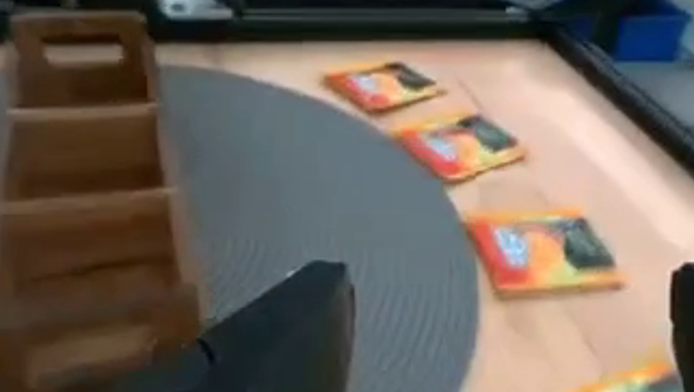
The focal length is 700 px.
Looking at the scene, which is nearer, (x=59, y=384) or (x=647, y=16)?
(x=59, y=384)

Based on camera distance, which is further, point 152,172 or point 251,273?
point 152,172

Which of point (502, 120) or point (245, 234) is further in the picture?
point (502, 120)

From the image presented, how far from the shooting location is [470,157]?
1.469 ft

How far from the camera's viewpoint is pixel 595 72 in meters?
0.558

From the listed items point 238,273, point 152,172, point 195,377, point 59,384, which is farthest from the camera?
point 152,172

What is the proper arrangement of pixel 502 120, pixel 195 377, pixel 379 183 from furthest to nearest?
1. pixel 502 120
2. pixel 379 183
3. pixel 195 377

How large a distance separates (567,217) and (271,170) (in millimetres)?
178

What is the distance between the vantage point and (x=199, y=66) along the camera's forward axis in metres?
0.518

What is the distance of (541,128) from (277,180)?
7.87 inches

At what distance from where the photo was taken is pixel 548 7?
1.994 feet

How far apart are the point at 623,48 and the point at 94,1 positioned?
231.7 centimetres

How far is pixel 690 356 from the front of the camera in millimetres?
92

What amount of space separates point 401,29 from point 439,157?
0.188m

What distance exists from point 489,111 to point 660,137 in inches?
5.03

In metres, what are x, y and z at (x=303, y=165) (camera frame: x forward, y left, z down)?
(0.426, 0.024, -0.019)

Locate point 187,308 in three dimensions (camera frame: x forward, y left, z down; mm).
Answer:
(257, 55, 39)

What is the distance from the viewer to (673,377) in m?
0.313

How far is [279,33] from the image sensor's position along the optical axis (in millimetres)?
565

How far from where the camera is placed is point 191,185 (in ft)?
1.320

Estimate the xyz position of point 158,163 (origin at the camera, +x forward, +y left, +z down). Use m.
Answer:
(0.377, 0.095, -0.017)

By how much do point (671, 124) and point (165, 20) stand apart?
0.384m

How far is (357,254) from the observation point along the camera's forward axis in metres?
0.367
